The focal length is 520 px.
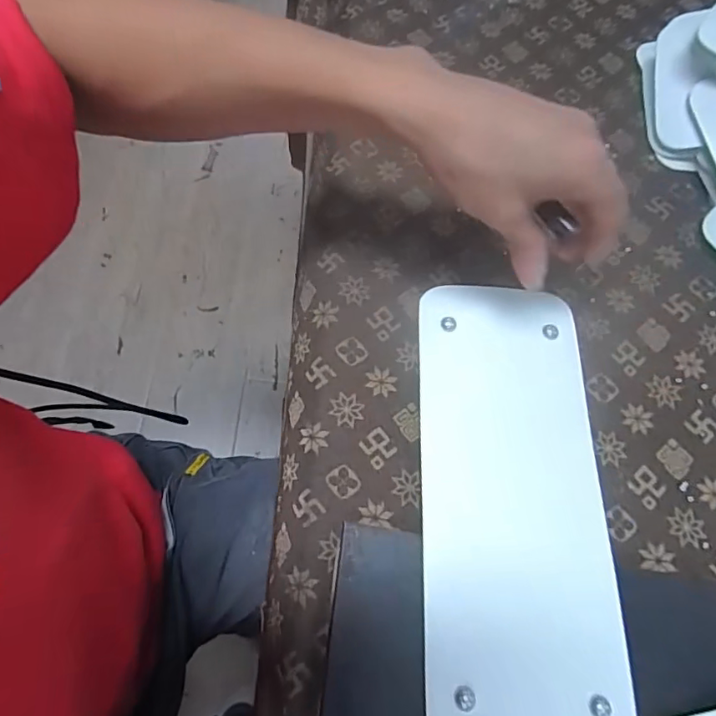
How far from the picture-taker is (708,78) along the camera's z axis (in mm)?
440

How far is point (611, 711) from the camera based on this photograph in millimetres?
327

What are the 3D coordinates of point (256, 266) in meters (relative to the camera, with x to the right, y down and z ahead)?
(-0.244, -0.219, 1.197)

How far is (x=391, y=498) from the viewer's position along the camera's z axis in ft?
1.196

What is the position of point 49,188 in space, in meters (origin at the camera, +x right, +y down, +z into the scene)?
(-0.163, -0.090, 0.257)

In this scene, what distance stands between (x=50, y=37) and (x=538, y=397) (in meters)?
0.378

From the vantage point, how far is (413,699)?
0.325 metres

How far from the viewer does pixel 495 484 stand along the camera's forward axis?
0.372 metres

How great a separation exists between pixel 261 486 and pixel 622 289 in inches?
13.87

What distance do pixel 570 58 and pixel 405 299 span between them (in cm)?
31.2

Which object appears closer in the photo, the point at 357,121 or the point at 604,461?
the point at 357,121

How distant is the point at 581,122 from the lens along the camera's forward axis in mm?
277

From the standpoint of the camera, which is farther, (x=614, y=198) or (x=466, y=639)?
(x=466, y=639)

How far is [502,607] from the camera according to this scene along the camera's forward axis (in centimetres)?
34.1

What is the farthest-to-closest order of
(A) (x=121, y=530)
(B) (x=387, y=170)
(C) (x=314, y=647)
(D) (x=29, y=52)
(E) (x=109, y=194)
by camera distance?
(E) (x=109, y=194) → (B) (x=387, y=170) → (A) (x=121, y=530) → (C) (x=314, y=647) → (D) (x=29, y=52)

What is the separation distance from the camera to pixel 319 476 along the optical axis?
0.363 metres

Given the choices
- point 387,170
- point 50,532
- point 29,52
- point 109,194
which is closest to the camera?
point 29,52

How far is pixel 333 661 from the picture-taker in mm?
331

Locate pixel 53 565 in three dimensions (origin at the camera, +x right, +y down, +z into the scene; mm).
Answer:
(-162, 108, 274)

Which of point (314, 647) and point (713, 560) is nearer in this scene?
point (314, 647)

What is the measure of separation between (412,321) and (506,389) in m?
0.085

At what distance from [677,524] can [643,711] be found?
0.114m

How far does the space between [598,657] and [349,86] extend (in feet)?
1.176
